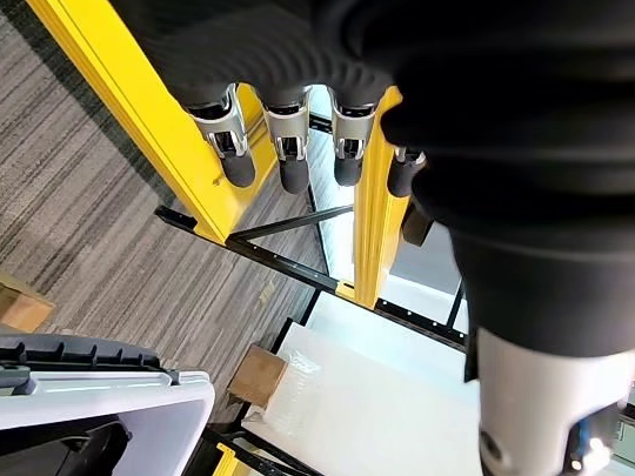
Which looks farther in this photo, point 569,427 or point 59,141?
point 59,141

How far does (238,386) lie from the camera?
1656 mm

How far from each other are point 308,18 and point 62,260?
840 mm

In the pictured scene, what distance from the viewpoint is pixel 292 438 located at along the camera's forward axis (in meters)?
1.72

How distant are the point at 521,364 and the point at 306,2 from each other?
0.07 metres

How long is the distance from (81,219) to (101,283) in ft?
0.53

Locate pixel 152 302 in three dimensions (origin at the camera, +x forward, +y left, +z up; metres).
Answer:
(0.986, 0.448, -0.176)

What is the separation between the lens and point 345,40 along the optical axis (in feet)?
0.22

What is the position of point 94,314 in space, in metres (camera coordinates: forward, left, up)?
(0.824, 0.505, -0.174)

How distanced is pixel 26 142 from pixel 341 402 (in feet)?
5.43

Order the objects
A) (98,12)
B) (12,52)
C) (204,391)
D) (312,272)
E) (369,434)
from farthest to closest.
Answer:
(369,434) → (312,272) → (12,52) → (98,12) → (204,391)

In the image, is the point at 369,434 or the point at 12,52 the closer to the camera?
the point at 12,52

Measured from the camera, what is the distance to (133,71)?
53.9cm

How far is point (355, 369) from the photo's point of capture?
1897 mm

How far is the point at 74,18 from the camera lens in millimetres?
440

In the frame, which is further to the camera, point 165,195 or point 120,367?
point 165,195

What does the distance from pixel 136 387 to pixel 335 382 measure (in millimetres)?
1718

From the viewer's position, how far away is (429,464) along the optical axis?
5.460 ft

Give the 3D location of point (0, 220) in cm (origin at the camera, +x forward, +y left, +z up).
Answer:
(62.2, 53.4, 2.9)

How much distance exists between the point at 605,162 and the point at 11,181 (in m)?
0.81

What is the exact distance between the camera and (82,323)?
80.2 cm

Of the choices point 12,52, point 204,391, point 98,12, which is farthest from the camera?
point 12,52

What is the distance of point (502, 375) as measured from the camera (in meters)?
0.07
